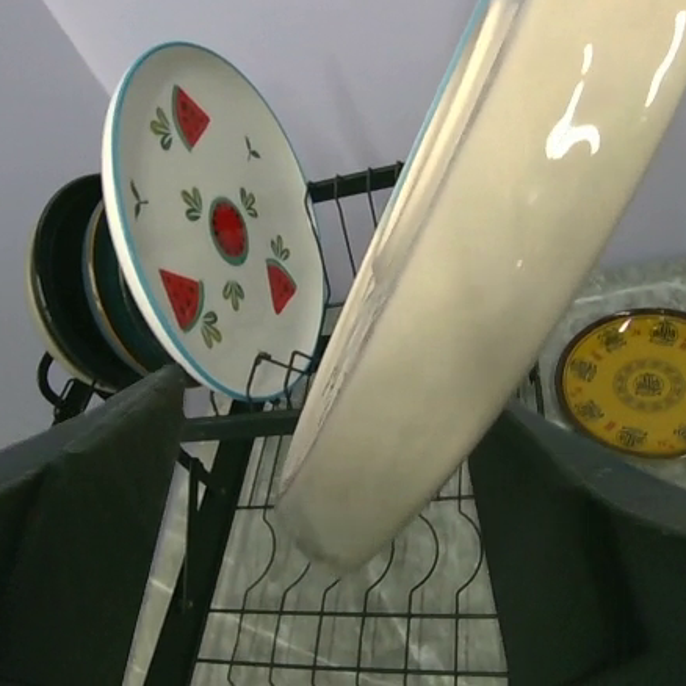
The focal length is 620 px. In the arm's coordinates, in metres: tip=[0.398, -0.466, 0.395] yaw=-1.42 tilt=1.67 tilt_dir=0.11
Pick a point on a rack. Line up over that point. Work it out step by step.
Rack: at (257, 616)
Going straight down, the gripper lands: below the picture
Gap right in the picture ≈ -0.215 m
Gap up in the picture ≈ 0.086 m
Picture right, in the arm's axes = (cos(yaw), sin(yaw)) = (cos(-1.42), sin(-1.42)) = (0.150, -0.989)
Picture up, in the arm's axes = (-sin(yaw), cos(yaw)) = (0.989, 0.150)
Move = gap right · picture right + gap up · picture up = -0.215 · (0.150, -0.989) + 0.086 · (0.989, 0.150) = (0.053, 0.226) m
Goal = tip + move = (0.398, -0.466) + (0.053, 0.226) = (0.451, -0.240) m
Distance to move = √(0.053² + 0.226²) = 0.232 m
Already lined up (within 0.02 m)? 0.232 ≥ 0.02, so no
